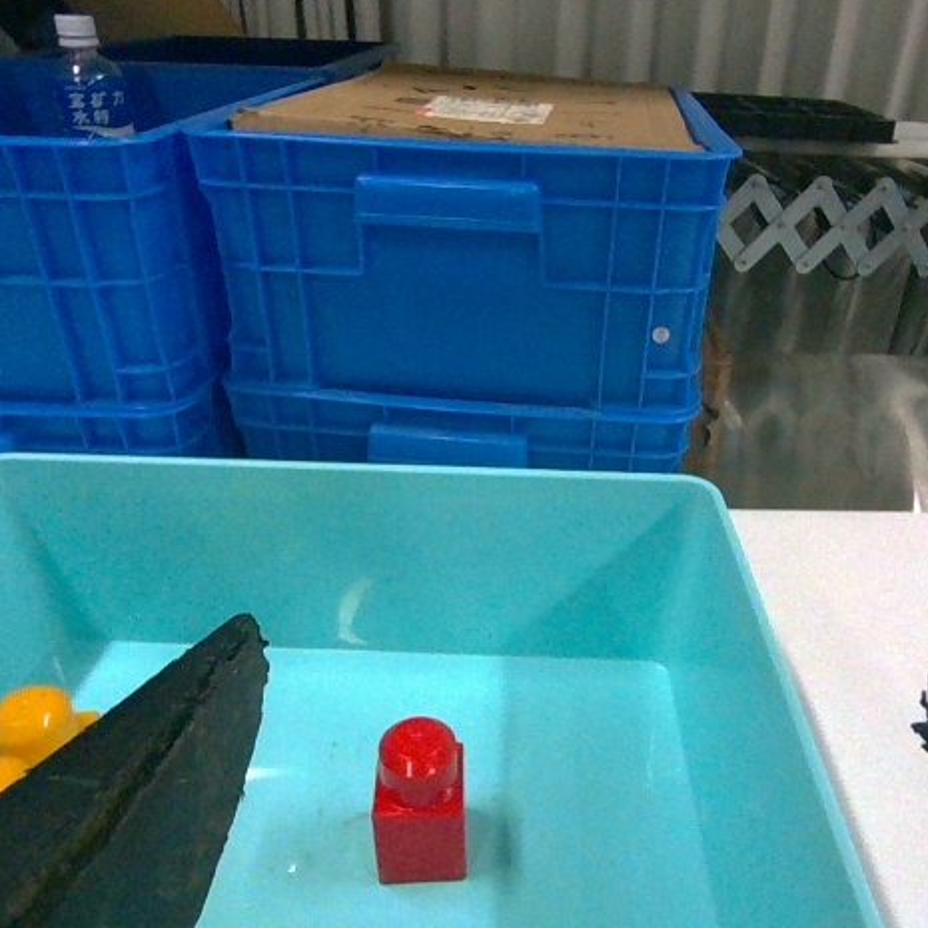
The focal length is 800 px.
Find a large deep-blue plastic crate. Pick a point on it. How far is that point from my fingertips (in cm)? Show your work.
Where the fingertips would meet: pixel (596, 648), depth ~ 10.1 cm
Large deep-blue plastic crate: pixel (412, 268), depth ~ 48.0 cm
Ahead = object depth - fingertip depth = 48.0 - 10.1 = 37.9 cm
Right of the fingertips ~ -7.7 cm
Down from the fingertips ~ -14.3 cm
Straight-line distance = sqrt(ahead**2 + right**2 + down**2) = sqrt(37.9**2 + (-7.7)**2 + (-14.3)**2) = 41.2 cm
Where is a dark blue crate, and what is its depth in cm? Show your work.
Position in the image: (282, 420)
Edges: (234, 418), (686, 444)
Size in pixels = sqrt((686 - 234)**2 + (444 - 418)**2) = 453 px
Real size ~ 30.3 cm
Distance from the camera = focal length * real size / size in pixels = 800 * 30.3 / 453 = 53.5 cm
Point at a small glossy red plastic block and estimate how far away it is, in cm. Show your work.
Position in the image: (420, 793)
Edges: (415, 717), (420, 880)
Size in pixels = sqrt((420 - 415)**2 + (880 - 717)**2) = 163 px
Real size ~ 6.0 cm
Distance from the camera = focal length * real size / size in pixels = 800 * 6.0 / 163 = 29.4 cm
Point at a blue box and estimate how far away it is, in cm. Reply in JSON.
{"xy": [571, 617], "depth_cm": 37.6}
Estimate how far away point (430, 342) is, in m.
0.51
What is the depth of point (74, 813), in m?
0.07
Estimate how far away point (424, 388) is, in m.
0.52
